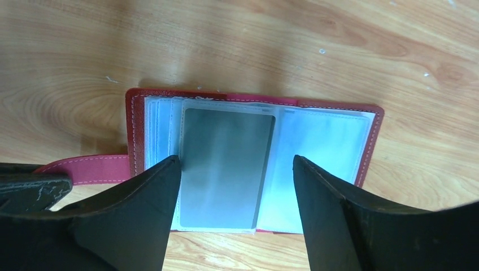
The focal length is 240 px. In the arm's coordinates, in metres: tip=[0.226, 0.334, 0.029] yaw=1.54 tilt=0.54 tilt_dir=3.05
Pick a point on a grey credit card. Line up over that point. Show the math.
Grey credit card: pixel (226, 164)
Where the gripper would land: (227, 160)
Gap right in the image: about 0.000 m
Gap up in the image: about -0.002 m
Image right, in the arm's axes = (cos(yaw), sin(yaw)) = (cos(1.54), sin(1.54)) = (0.031, 1.000)
Image up, in the arm's axes = (-sin(yaw), cos(yaw)) = (-1.000, 0.031)
Move = gap right * image right + gap up * image up = 0.000 * (0.031, 1.000) + (-0.002) * (-1.000, 0.031) = (0.002, 0.000) m
Target = tip + move = (0.226, 0.334) + (0.002, 0.000) = (0.228, 0.334) m
Length of the move = sqrt(0.002^2 + 0.000^2) = 0.002 m
Lined up before the move (within 0.02 m)? 0.002 < 0.02, so yes
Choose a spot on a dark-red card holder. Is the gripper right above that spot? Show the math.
Dark-red card holder: pixel (135, 122)
Where the gripper would land: (227, 160)
Gap right in the image: about -0.053 m
Gap up in the image: about 0.026 m
Image right, in the arm's axes = (cos(yaw), sin(yaw)) = (cos(1.54), sin(1.54)) = (0.031, 1.000)
Image up, in the arm's axes = (-sin(yaw), cos(yaw)) = (-1.000, 0.031)
Move = gap right * image right + gap up * image up = -0.053 * (0.031, 1.000) + 0.026 * (-1.000, 0.031) = (-0.028, -0.052) m
Target = tip + move = (0.226, 0.334) + (-0.028, -0.052) = (0.198, 0.282) m
Length of the move = sqrt((-0.028)^2 + (-0.052)^2) = 0.059 m
Lined up (within 0.02 m)? 0.059 >= 0.02, so no
